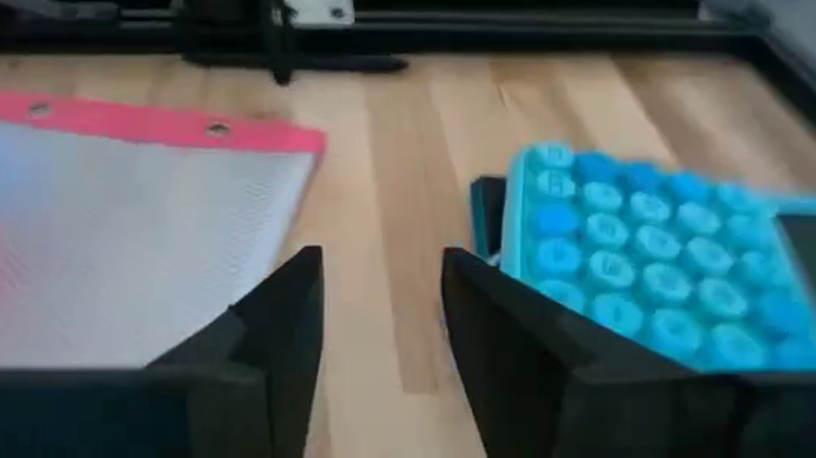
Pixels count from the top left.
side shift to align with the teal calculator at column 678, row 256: 5 inches right
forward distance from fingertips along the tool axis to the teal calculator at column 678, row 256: 3 inches
